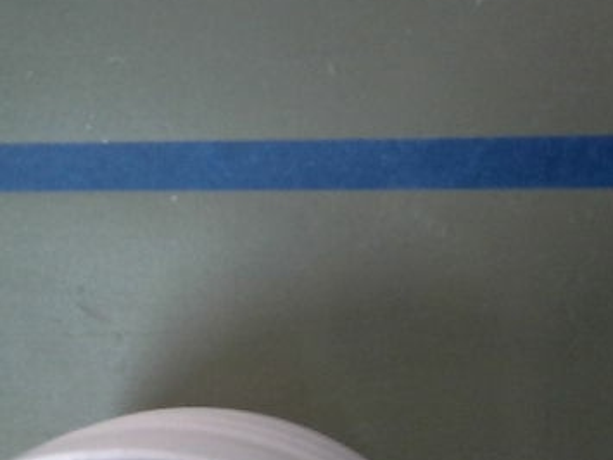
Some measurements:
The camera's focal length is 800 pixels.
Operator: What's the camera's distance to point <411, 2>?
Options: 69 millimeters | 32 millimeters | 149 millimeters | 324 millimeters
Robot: 149 millimeters
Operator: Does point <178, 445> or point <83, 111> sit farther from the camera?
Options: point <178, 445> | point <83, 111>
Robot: point <83, 111>
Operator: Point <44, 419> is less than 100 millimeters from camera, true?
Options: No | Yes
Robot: No
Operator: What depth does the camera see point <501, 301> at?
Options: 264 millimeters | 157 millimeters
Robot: 157 millimeters
